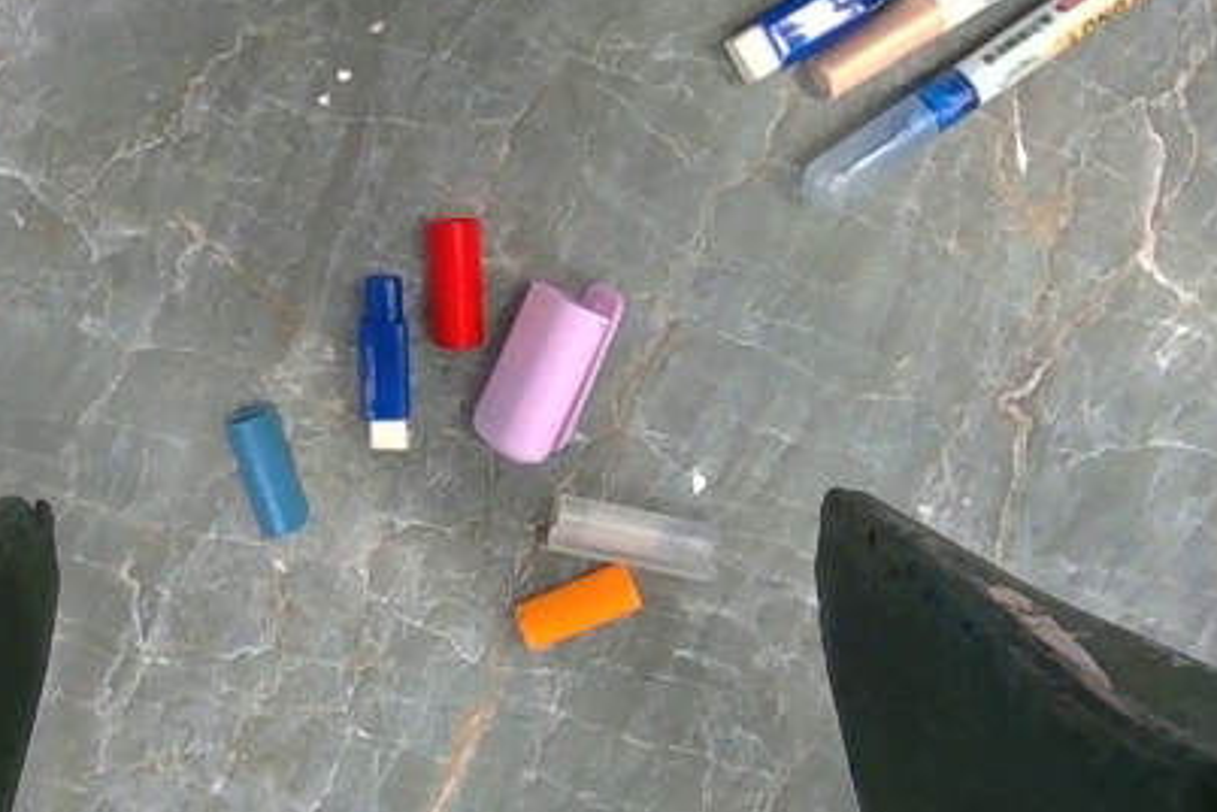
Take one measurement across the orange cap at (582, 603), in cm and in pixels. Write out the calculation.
Physical size ≈ 2.9 cm
Edge pixels: (523, 627), (633, 584)
Size in pixels = √((633 - 523)² + (627 - 584)²) = 118 px
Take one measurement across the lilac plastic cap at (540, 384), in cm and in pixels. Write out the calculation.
Physical size ≈ 3.9 cm
Edge pixels: (509, 459), (574, 302)
Size in pixels = √((574 - 509)² + (459 - 302)²) = 170 px
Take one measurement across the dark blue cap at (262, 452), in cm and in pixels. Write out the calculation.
Physical size ≈ 3.2 cm
Edge pixels: (247, 408), (290, 534)
Size in pixels = √((290 - 247)² + (534 - 408)²) = 133 px
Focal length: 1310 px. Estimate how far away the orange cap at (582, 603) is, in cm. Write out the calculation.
Distance = focal length · physical size / size in pixels = 1310 · 2.9 / 118 = 32.2 cm
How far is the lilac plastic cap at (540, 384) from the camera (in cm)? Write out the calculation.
Distance = focal length · physical size / size in pixels = 1310 · 3.9 / 170 = 30.1 cm
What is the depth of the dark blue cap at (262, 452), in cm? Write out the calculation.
Distance = focal length · physical size / size in pixels = 1310 · 3.2 / 133 = 31.5 cm
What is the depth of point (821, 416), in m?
0.325
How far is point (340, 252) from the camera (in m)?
0.316
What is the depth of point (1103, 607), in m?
0.336
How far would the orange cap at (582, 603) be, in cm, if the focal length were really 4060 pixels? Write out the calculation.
Distance = focal length · physical size / size in pixels = 4060 · 2.9 / 118 = 99.8 cm
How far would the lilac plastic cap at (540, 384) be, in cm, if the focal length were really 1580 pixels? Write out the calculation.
Distance = focal length · physical size / size in pixels = 1580 · 3.9 / 170 = 36.2 cm
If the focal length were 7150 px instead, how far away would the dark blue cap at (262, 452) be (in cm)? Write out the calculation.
Distance = focal length · physical size / size in pixels = 7150 · 3.2 / 133 = 172.0 cm
